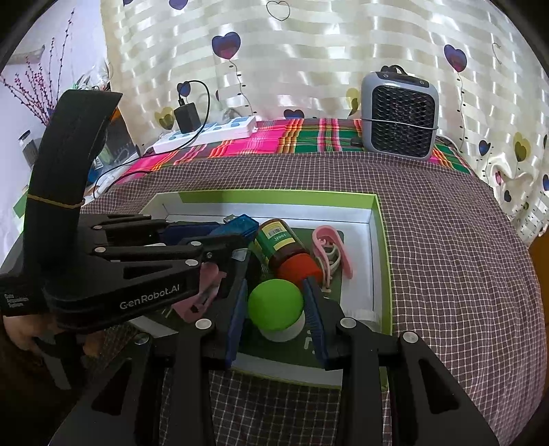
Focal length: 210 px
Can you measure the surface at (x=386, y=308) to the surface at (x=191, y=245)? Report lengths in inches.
4.9 in
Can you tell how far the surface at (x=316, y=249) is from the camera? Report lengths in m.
0.157 m
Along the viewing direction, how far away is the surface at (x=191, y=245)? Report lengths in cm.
12.4 cm
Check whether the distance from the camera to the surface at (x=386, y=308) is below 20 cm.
yes
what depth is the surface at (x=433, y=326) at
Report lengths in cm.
11.0 cm
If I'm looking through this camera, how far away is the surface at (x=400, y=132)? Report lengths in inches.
9.1 in
